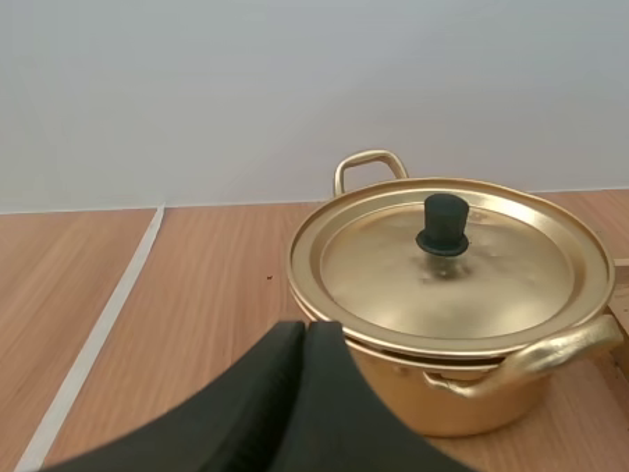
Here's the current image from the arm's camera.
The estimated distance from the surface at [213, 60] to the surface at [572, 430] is 36.3 cm.
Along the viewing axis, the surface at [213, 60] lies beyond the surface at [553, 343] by 23.4 cm.
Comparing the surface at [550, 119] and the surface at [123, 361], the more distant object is the surface at [550, 119].
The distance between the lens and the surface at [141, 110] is 46.4 cm.
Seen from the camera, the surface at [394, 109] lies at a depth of 45.6 cm.
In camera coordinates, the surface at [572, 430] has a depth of 27.3 cm.
